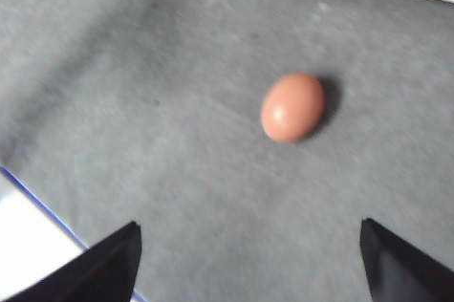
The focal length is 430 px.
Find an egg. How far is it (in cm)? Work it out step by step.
Position in the image: (292, 105)
Opposite edges: (292, 73), (292, 140)
Size in the image = 140 - 73 = 67 px
True size ~ 5.5 cm
Depth = focal length * true size / size in the image = 430 * 5.5 / 67 = 35.3 cm
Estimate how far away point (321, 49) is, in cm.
37.8
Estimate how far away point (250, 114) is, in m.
0.39
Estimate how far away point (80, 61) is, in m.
0.52
